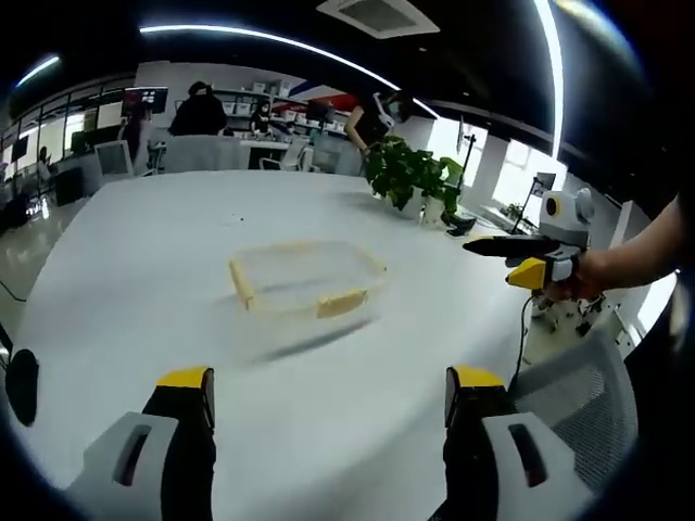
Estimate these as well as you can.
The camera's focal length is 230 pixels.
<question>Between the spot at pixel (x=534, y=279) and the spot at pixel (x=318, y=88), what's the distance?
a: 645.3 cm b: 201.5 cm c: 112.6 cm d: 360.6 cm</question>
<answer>a</answer>
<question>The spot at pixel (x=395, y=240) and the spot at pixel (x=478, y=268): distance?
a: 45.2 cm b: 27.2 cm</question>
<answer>b</answer>
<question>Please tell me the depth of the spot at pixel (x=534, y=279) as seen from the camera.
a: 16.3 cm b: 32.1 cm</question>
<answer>a</answer>
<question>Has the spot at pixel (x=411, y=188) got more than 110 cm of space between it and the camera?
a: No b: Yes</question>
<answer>a</answer>
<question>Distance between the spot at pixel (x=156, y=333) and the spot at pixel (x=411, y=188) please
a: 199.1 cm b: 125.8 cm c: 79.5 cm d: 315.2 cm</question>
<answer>c</answer>
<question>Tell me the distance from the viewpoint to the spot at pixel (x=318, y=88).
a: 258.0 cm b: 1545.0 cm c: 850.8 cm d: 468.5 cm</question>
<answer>d</answer>
